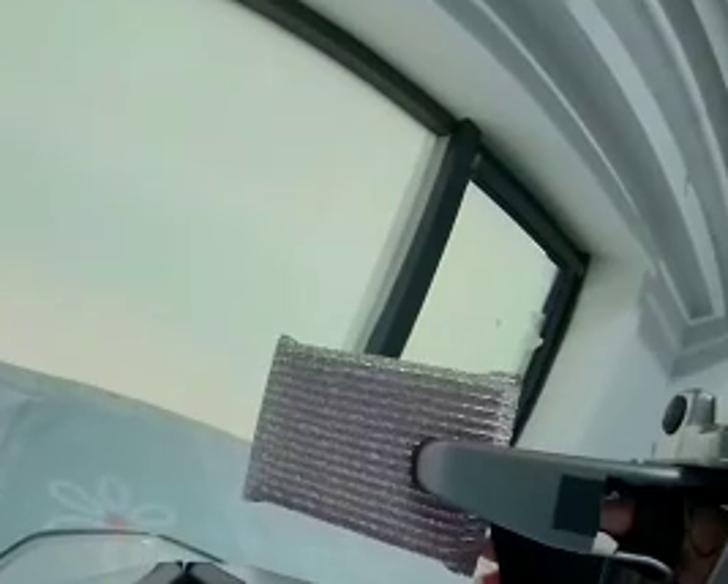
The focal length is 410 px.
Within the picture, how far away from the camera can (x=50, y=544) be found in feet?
0.728

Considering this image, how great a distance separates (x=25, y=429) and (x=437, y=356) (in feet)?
4.326

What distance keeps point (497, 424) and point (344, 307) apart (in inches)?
43.35

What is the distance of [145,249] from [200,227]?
152 millimetres

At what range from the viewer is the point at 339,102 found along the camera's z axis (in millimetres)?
1199

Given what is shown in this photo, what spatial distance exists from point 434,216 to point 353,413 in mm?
1184

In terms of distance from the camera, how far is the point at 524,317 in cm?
177.9

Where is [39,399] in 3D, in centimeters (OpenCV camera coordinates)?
(-44.1, 14.7, 44.0)

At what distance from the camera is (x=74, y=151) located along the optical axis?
79.2 centimetres

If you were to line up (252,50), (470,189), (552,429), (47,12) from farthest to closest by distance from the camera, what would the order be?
(552,429), (470,189), (252,50), (47,12)

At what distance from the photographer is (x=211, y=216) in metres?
1.010

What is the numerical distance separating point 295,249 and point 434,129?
24.38 inches

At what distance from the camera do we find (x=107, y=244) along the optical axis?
85.9 cm

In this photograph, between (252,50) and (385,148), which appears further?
(385,148)

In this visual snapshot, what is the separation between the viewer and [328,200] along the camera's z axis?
3.972 ft

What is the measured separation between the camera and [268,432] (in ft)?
0.666

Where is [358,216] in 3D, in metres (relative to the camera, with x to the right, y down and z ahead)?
(-0.011, -0.220, 1.276)

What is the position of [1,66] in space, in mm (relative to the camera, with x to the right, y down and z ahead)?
(-762, -581, 664)

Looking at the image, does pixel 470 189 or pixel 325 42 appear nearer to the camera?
pixel 325 42

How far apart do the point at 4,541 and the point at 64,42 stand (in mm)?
1070

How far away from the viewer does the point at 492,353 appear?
1682mm

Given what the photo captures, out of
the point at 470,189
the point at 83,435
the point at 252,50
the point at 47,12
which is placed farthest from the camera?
the point at 470,189

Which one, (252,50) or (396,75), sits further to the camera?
(396,75)
